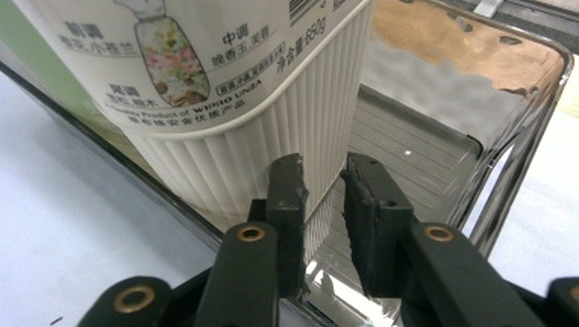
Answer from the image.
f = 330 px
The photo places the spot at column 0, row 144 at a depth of 22.2 centimetres.
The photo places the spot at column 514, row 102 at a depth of 17.2 centimetres.
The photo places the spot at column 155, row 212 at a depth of 19.1 centimetres.
